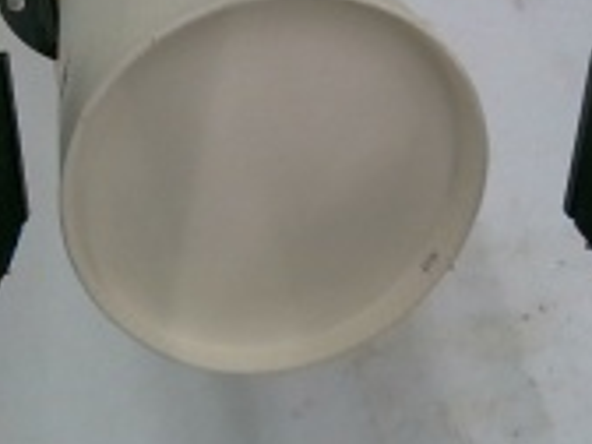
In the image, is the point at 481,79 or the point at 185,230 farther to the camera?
the point at 481,79

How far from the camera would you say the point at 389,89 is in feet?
0.290

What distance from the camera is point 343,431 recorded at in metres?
0.225

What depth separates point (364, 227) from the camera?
96 mm

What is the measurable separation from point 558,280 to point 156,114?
0.669ft

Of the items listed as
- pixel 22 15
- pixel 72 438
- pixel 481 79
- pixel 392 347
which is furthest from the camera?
pixel 481 79

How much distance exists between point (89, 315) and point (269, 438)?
0.210ft

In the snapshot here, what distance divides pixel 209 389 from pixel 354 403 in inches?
1.65

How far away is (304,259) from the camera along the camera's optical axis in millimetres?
97

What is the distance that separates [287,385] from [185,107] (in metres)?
0.157

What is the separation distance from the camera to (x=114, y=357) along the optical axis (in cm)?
22.6

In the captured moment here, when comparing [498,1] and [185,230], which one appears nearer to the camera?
[185,230]

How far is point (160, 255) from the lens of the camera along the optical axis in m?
0.092

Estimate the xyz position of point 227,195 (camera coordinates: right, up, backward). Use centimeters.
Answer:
(-0.8, 0.3, -9.1)

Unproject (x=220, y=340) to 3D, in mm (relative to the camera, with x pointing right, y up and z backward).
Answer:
(-10, -15, -98)

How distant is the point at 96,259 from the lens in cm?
8.9

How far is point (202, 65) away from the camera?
0.082 metres

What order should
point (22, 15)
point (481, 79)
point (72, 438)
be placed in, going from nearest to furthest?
point (22, 15), point (72, 438), point (481, 79)

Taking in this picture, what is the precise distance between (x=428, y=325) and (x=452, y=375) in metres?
0.016

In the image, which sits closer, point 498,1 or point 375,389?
point 375,389

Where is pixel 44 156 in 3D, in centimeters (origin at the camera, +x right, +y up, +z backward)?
(-8.7, 2.2, -25.7)

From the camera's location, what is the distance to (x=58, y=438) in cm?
21.3

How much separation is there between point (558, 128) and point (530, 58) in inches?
1.37
